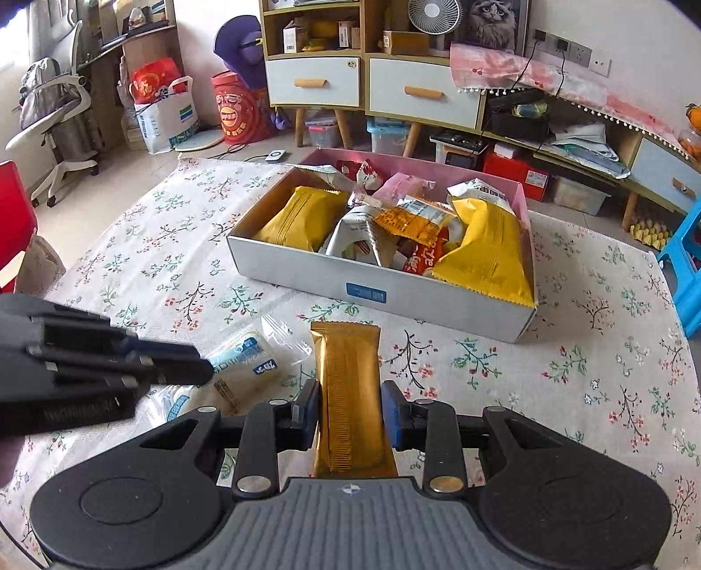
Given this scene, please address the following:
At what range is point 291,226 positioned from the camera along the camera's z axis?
27.9 centimetres

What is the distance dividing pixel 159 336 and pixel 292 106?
1119mm

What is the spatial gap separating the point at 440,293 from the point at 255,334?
0.454 ft

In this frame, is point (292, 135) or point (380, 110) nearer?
point (380, 110)

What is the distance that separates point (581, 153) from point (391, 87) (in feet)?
2.131

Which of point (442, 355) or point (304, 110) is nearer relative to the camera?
point (442, 355)

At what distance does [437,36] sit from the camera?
861mm

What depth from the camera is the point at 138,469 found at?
0.163 ft

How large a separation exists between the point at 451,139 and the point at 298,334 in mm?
991

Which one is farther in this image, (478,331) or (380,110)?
(380,110)

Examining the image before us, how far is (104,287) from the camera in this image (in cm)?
30.2

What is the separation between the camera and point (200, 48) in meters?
1.256

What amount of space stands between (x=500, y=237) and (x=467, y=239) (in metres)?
0.028

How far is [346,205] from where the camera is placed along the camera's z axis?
32.0 cm

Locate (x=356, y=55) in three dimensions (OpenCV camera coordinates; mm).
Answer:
(19, -756, 890)

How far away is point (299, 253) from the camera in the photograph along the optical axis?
0.247 m

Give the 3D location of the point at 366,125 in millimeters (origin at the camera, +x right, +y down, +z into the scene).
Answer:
(59, -599, 1130)

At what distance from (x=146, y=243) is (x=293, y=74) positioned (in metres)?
0.956

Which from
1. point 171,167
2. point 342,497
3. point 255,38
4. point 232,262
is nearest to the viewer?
point 342,497

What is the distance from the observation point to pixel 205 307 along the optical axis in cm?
27.5

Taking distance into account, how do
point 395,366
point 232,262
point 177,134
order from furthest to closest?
point 177,134 > point 232,262 > point 395,366

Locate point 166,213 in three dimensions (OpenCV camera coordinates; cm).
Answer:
(-25.2, -10.2, 39.6)

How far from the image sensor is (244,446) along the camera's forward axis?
0.067 metres
